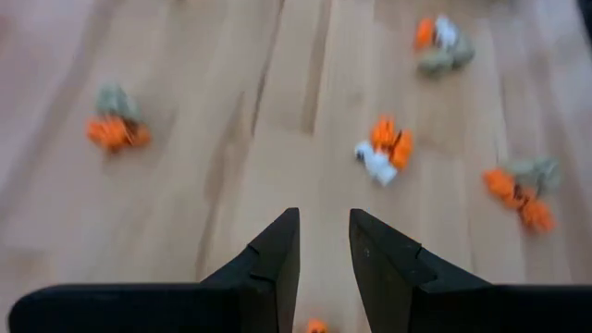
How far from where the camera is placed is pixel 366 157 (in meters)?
0.218

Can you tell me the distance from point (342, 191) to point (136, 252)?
0.136 meters

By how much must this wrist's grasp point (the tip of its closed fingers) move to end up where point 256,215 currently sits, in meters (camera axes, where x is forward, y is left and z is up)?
(0.085, 0.037, -0.011)

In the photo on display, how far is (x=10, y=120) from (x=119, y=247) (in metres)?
0.105

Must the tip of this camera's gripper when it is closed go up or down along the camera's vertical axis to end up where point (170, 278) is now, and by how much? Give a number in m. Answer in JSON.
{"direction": "down", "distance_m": 0.044}

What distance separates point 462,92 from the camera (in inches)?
10.89

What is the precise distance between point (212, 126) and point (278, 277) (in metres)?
0.168

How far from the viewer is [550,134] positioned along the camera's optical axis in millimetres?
284

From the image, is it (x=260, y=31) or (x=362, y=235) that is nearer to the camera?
(x=362, y=235)

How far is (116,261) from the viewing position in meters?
0.168

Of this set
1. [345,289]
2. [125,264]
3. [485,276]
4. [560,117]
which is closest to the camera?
[125,264]

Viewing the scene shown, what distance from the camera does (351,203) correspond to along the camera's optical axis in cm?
21.2

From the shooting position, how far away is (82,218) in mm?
172

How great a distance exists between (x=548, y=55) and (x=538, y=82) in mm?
51

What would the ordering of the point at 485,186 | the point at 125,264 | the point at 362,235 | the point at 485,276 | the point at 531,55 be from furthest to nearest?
the point at 531,55 > the point at 485,186 > the point at 485,276 > the point at 125,264 > the point at 362,235

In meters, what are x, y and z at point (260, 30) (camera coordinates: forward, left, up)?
(0.249, 0.032, 0.116)

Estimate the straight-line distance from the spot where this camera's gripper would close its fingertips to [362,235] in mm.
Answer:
22

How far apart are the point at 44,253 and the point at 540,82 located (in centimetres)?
43.8

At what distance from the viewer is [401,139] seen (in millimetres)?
230

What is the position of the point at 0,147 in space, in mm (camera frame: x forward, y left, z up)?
(175, 176, 13)

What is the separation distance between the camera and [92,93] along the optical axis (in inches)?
7.80

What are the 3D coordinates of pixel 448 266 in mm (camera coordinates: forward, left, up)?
(65, -33, -21)

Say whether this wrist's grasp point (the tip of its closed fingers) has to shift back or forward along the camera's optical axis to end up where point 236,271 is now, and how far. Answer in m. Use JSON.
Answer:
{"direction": "back", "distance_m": 0.047}

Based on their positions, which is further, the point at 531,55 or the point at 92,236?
the point at 531,55

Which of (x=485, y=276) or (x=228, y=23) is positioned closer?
(x=485, y=276)

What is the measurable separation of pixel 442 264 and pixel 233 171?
0.156m

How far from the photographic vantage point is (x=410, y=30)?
0.291m
